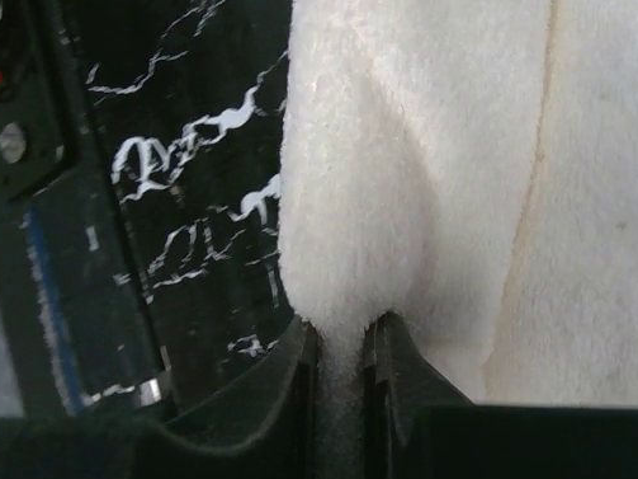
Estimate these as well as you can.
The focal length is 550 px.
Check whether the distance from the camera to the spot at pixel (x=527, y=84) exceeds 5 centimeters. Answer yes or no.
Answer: yes
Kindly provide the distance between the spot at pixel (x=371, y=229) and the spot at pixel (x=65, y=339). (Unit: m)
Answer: 0.230 meters
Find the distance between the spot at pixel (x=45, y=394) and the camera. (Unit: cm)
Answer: 31.1 centimeters
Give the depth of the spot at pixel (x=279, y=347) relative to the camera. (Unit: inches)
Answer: 4.5 inches
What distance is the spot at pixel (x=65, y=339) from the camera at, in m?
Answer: 0.297 meters
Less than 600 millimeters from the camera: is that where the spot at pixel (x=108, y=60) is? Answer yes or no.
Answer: yes
